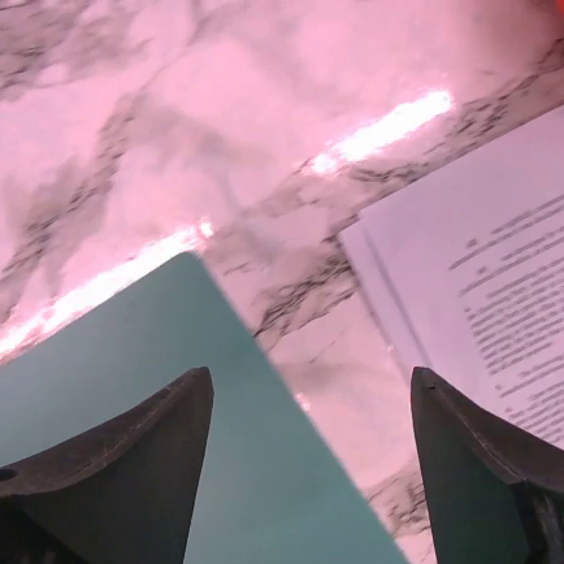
How much more forward travel do the fingers need to be level with the paper @ x=558, y=272 in metres? No need to be exact. 0.08 meters
What's the fingertip-to-target distance if the target is the teal folder @ x=287, y=545 in metres? No need to be exact. 0.14 meters
If you want to line up with the paper @ x=558, y=272, is it a left or a right move? Right
